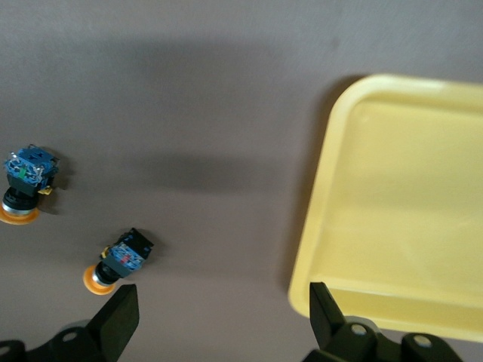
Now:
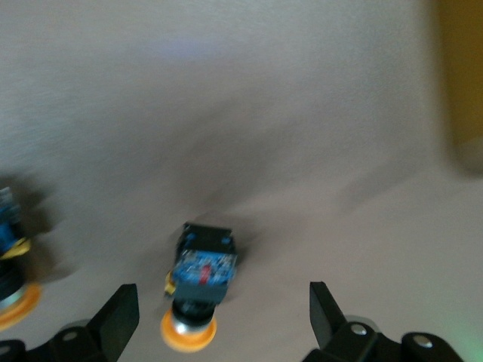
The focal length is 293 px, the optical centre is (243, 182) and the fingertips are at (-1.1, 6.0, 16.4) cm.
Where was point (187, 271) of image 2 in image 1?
[118, 252]
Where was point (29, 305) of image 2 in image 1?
[29, 218]
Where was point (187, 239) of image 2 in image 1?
[128, 237]
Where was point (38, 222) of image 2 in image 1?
[62, 183]
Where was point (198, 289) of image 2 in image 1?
[117, 264]
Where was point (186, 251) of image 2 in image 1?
[123, 243]
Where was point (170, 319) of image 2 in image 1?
[93, 270]
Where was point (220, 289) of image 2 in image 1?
[128, 270]
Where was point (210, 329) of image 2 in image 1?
[109, 288]
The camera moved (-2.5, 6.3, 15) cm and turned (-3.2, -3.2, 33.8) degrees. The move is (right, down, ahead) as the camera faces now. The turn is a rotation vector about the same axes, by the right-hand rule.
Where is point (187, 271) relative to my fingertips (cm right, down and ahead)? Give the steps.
In image 1: (118, 252)
Lens distortion: small, but the point shifts too little to triangulate reliably
Depth ≈ 17.5 cm
Right of the camera = (x - centre x) · depth / focal length = (187 - 243) · 17.5 / 293 = -3.3 cm
Down from the camera = (y - centre y) · depth / focal length = (271 - 182) · 17.5 / 293 = 5.3 cm
Offset = (right, down, depth) - fingertips = (-3.3, 5.3, 17.5) - (-1.1, 6.0, 16.4) = (-2.2, -0.7, 1.1) cm
Would the fingertips close on that exact spot? maybe
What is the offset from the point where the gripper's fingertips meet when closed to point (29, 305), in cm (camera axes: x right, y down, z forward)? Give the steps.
In image 1: (29, 218)
Lens distortion: small
Corrected for the turn = (29, 218) rotated by (3.2, 3.2, -33.8) degrees = (103, 304)
Disparity in x = 103 - 29 = 74 px
Pixels from centre = 103 - 243 = -140 px
Depth = (focal length · move right - pixels from centre · move ahead) / disparity = (293 · (-2.5) - (-140) · 15) / 74 = (-732.5 - (-2100)) / 74 = 1367.5 / 74 = 18.5 cm
Right of the camera ≈ -13.7 cm
Down from the camera ≈ 7.9 cm
Offset = (right, down, depth) - fingertips = (-13.7, 7.9, 18.5) - (-1.1, 6.0, 16.4) = (-12.6, 1.9, 2.1) cm
Would the fingertips close on that exact spot? no
